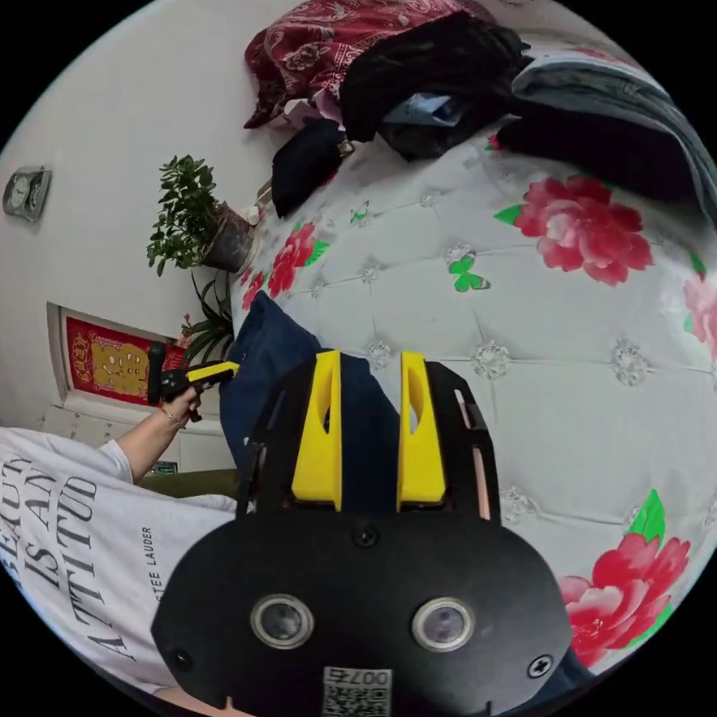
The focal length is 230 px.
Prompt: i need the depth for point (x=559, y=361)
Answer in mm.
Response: 163 millimetres.

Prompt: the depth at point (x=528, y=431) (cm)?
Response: 16.9 centimetres.

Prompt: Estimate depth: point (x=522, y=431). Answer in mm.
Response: 172 millimetres.

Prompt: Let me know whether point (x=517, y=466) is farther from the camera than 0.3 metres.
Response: No.

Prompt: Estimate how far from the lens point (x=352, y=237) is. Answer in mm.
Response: 424 millimetres.

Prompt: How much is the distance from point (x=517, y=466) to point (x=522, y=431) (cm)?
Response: 3.3 centimetres.

